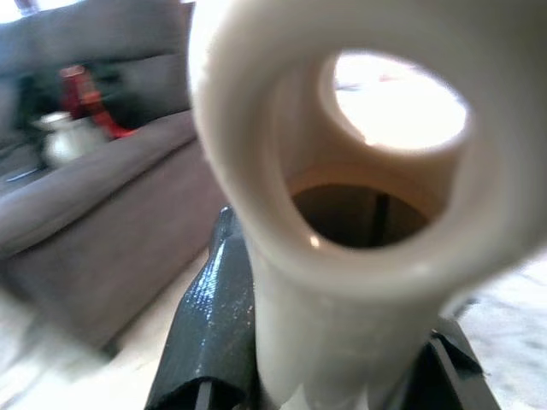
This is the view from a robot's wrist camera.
Who's closer to the camera, the spot at pixel (54, 209) or the spot at pixel (467, 170)?
1. the spot at pixel (54, 209) 2. the spot at pixel (467, 170)
2. the spot at pixel (467, 170)

depth of the spot at pixel (442, 187)
0.05m

How far do you reckon the spot at pixel (197, 292) is from the spot at pixel (467, 170)?
1. 0.02m 2. 0.03m 3. 0.05m
3. 0.05m

Depth reading at the spot at pixel (319, 294)?
1. 0.05m 2. 0.02m 3. 0.03m
1. 0.05m

